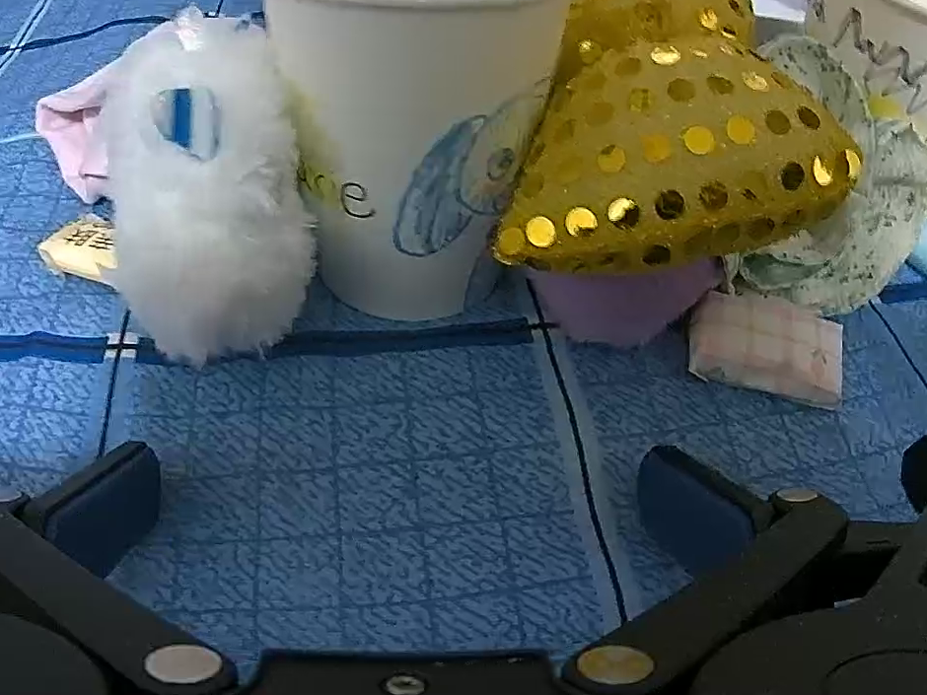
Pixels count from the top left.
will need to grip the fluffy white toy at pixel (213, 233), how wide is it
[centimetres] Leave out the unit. 4.1
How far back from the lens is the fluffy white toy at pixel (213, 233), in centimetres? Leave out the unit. 14.6
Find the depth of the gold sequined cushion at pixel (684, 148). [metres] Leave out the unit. 0.136
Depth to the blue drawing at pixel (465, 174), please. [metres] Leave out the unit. 0.162
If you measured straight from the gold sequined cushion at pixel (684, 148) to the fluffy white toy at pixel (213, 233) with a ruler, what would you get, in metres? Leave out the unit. 0.095
